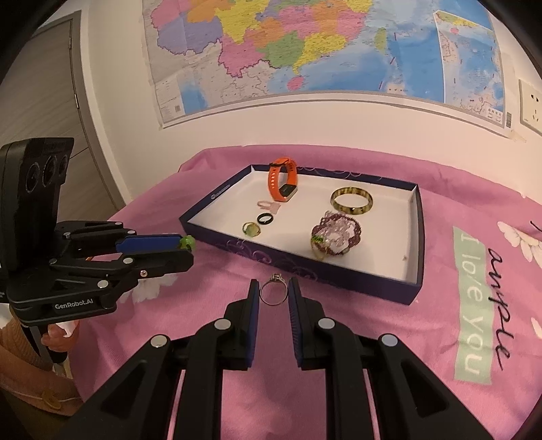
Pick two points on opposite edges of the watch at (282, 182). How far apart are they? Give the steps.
True span ≈ 6.4 cm
Edges: (282, 157), (282, 201)
Span in the image = 201 - 157 = 44 px
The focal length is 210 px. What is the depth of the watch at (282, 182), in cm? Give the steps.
Depth = focal length × true span / span in the image = 210 × 6.4 / 44 = 30.5 cm
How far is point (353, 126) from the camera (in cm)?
32.6
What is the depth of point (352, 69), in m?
0.254
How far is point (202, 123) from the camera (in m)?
0.497
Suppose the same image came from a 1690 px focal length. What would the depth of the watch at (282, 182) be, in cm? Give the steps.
Depth = focal length × true span / span in the image = 1690 × 6.4 / 44 = 245.8 cm
